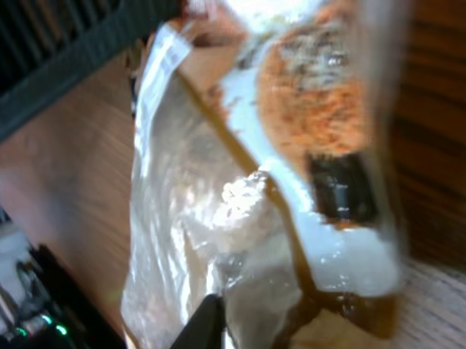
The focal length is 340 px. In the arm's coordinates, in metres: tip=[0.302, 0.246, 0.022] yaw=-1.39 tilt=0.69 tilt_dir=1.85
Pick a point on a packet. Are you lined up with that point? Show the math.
Packet: pixel (264, 221)
Going straight down, the gripper lands at: (276, 300)
Error right in the image ≈ -0.013 m
Error up in the image ≈ 0.018 m
Image right, in the arm's axes = (cos(yaw), sin(yaw)) = (cos(-1.39), sin(-1.39)) = (0.180, -0.984)
Image up, in the arm's axes = (-sin(yaw), cos(yaw)) = (0.984, 0.180)
Move = error right × image right + error up × image up = -0.013 × (0.180, -0.984) + 0.018 × (0.984, 0.180) = (0.015, 0.016) m
Target = tip + move = (0.302, 0.246) + (0.015, 0.016) = (0.317, 0.262) m
Distance to move = √(0.015² + 0.016²) = 0.022 m
Lined up (within 0.02 m)? 0.022 ≥ 0.02, so no
